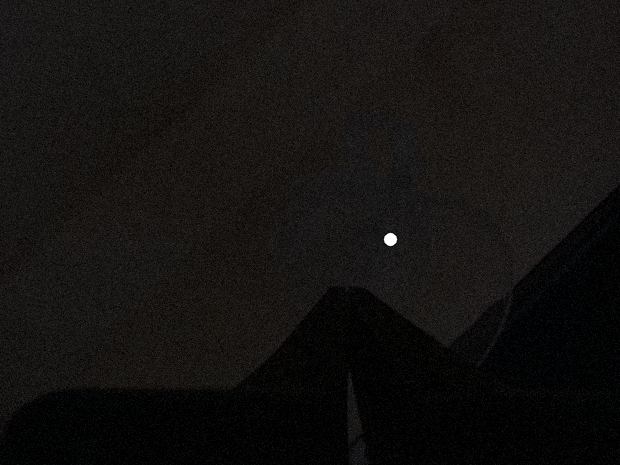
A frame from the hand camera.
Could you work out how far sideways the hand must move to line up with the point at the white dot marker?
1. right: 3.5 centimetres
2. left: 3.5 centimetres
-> 1
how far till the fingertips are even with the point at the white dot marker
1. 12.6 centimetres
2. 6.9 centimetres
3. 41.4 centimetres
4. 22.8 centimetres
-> 1
